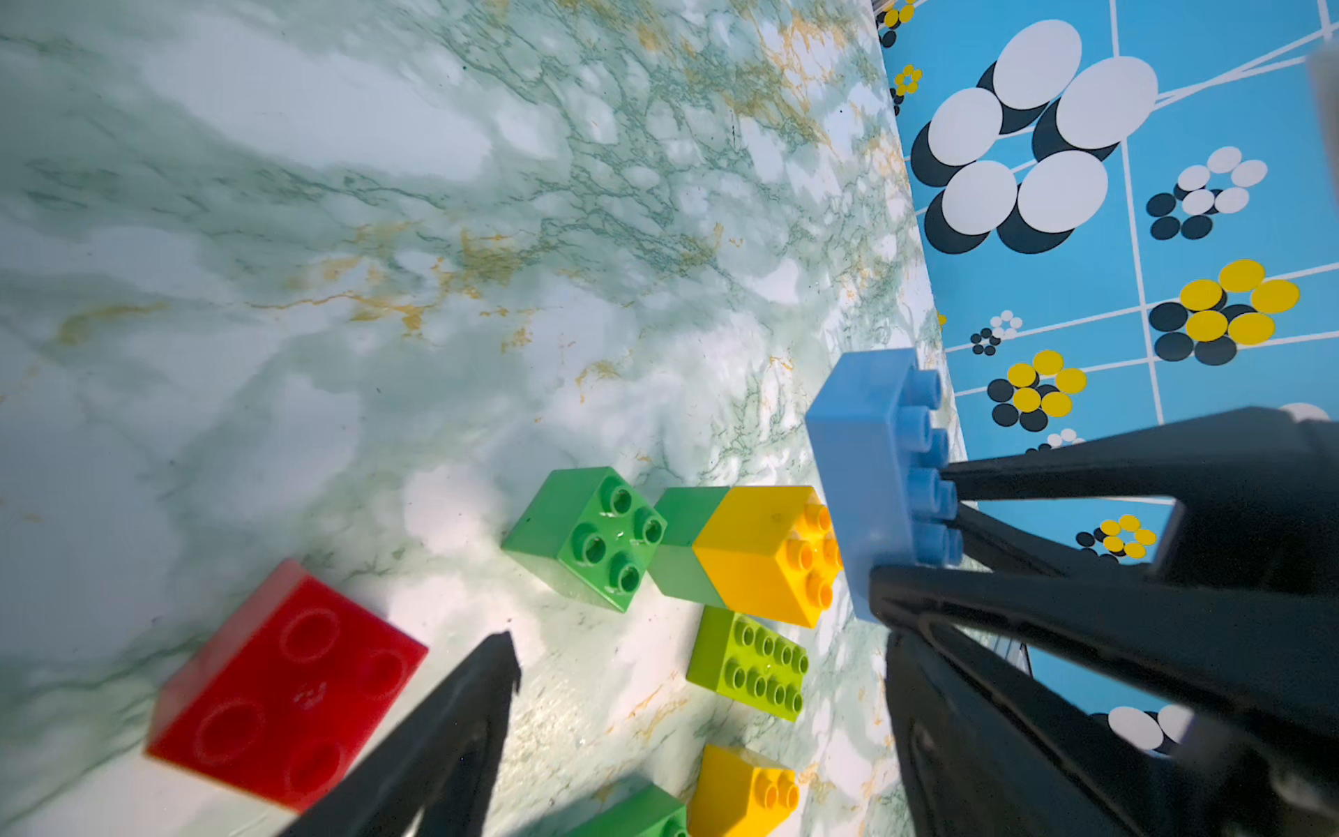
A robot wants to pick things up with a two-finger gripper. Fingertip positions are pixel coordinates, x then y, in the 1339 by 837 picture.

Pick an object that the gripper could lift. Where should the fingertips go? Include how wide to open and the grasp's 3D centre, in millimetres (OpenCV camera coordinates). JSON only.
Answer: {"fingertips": [[503, 651], [622, 439]], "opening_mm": 79, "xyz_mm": [-43, 46, 168]}

